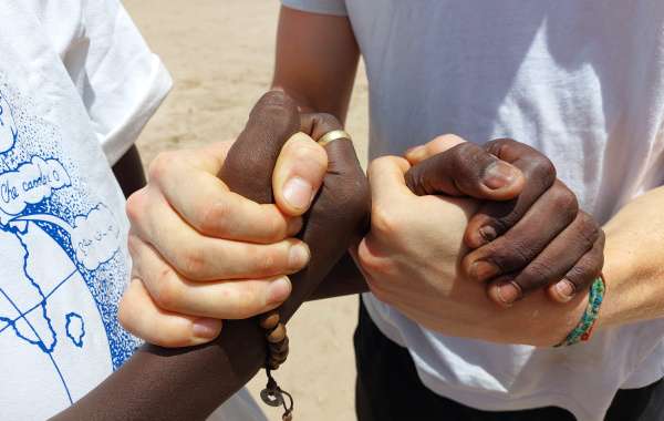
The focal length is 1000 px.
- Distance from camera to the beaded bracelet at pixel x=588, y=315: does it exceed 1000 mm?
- Nope.
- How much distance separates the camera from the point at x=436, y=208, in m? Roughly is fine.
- Roughly 0.55 m.
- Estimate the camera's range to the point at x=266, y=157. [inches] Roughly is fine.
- 21 in or so.
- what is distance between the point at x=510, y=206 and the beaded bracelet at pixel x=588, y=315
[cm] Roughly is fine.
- 9 cm
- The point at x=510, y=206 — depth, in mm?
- 537 mm or so.
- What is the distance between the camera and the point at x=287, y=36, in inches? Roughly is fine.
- That's 30 in.
